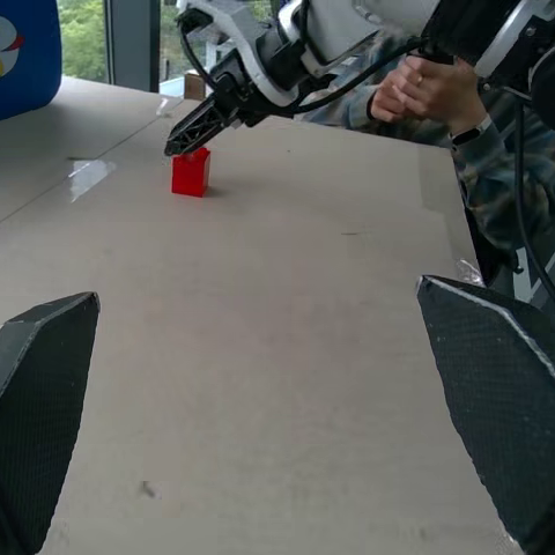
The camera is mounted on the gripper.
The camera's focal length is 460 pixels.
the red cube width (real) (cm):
3.2
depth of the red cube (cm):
40.7
